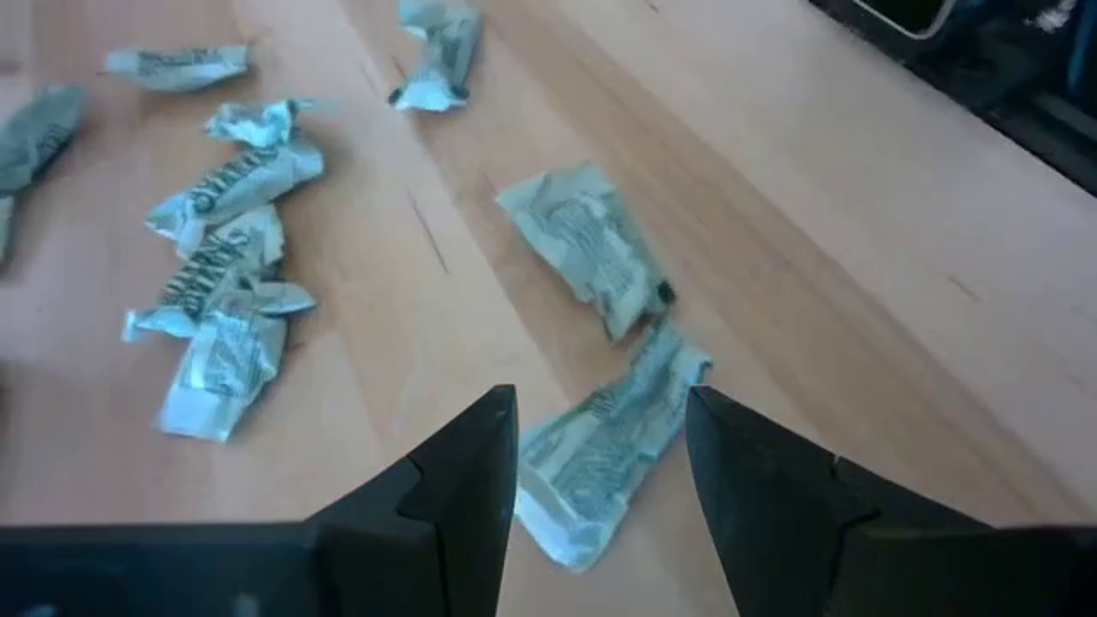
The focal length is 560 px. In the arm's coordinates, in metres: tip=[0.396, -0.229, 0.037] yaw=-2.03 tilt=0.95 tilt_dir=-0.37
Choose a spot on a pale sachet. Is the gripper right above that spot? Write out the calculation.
Pale sachet: pixel (566, 208)
Where the gripper would land: (607, 433)
Offset right in the image ≈ -0.008 m
Offset up in the image ≈ 0.063 m
Image right, in the arm's axes = (cos(yaw), sin(yaw)) = (cos(-2.03), sin(-2.03)) = (-0.443, -0.896)
Image up, in the arm's axes = (-sin(yaw), cos(yaw)) = (0.896, -0.443)
Move = offset right · image right + offset up · image up = -0.008 · (-0.443, -0.896) + 0.063 · (0.896, -0.443) = (0.060, -0.021) m
Target = tip + move = (0.396, -0.229) + (0.060, -0.021) = (0.456, -0.250) m
Length of the move = √(0.060² + (-0.021)²) = 0.064 m
Lined up (within 0.02 m)? 0.064 ≥ 0.02, so no
